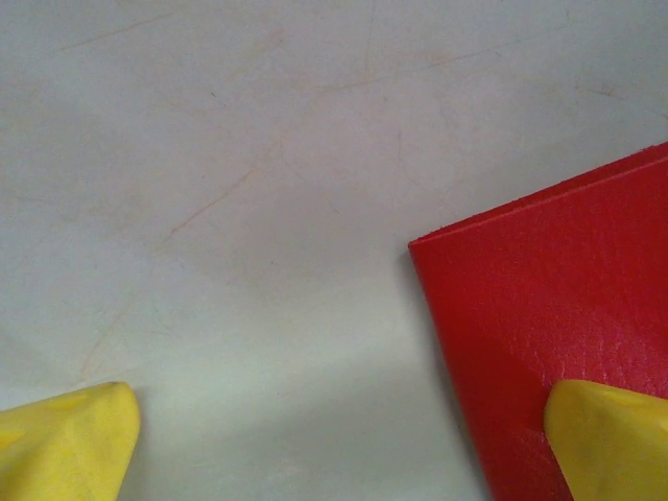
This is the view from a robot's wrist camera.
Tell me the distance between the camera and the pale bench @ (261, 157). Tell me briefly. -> 9.8 cm.
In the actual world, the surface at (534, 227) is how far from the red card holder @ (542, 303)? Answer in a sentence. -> That's roughly 1.8 cm.
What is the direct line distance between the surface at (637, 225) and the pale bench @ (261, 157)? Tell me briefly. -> Best guess: 9.1 cm.
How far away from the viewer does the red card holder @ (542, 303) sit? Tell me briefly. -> About 9.6 cm.
